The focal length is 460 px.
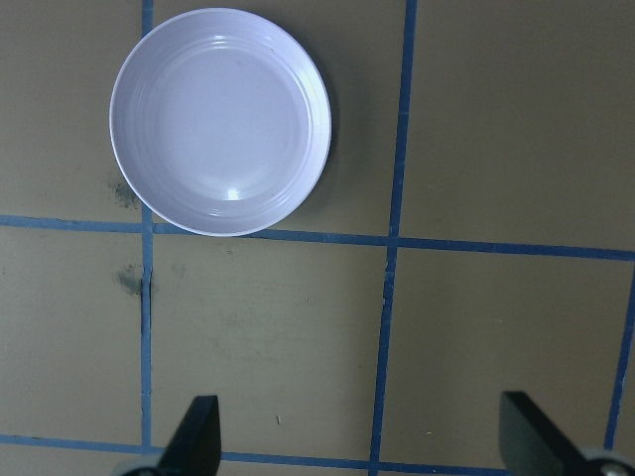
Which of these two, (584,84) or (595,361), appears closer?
(584,84)

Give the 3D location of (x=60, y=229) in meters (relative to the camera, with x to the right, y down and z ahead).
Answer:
(-0.260, -0.006, 0.452)

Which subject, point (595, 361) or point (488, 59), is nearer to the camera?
point (488, 59)

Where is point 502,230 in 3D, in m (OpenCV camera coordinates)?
(0.173, -0.004, 0.442)

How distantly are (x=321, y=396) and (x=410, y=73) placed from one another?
328mm

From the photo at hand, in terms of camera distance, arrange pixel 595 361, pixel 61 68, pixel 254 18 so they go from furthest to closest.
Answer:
pixel 595 361 > pixel 61 68 > pixel 254 18

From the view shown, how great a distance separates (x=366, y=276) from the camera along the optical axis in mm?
451

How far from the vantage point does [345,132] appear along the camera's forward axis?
432mm

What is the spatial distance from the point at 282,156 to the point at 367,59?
0.119 meters

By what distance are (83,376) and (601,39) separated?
0.600 metres

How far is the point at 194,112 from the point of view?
0.429 m

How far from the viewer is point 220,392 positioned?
0.473 meters

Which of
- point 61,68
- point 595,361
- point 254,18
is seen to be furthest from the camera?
point 595,361

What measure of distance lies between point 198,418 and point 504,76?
0.407 metres

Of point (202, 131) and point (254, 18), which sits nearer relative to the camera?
point (254, 18)

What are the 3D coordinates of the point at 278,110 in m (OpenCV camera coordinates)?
(-0.042, -0.116, 0.428)

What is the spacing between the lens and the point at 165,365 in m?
0.470

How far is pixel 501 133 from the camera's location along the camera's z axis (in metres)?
0.428

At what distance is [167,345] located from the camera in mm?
467

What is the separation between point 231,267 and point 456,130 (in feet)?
0.829

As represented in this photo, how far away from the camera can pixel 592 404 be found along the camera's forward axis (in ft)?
1.524

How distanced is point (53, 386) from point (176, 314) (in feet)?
0.510

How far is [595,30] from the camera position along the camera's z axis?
413 mm
